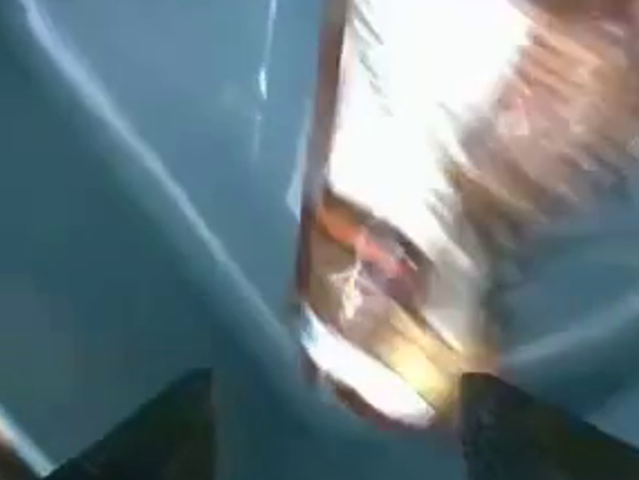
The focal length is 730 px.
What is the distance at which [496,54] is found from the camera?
14.5cm

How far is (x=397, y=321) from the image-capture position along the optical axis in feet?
0.54

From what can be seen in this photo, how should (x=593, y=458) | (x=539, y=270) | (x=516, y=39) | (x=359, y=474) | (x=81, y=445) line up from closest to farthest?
(x=593, y=458) < (x=516, y=39) < (x=81, y=445) < (x=539, y=270) < (x=359, y=474)

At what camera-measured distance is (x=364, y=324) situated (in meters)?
0.17

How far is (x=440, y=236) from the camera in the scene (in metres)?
0.16

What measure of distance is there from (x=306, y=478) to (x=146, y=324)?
0.208ft

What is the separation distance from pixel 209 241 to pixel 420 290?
2.77 inches

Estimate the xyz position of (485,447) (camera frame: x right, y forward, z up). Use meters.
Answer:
(0.020, 0.091, -0.026)

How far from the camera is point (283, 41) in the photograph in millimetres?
181

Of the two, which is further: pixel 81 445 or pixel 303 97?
pixel 303 97

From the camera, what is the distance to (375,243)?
0.17 m

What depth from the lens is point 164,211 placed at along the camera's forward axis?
207 millimetres

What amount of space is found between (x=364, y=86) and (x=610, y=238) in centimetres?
7.1

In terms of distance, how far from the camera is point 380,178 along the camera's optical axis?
0.16 meters

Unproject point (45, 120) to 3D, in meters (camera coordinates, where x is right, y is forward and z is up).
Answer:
(-0.076, 0.196, 0.033)

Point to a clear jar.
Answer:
[438,202]

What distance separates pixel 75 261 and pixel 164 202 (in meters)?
0.03

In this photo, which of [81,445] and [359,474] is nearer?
[81,445]
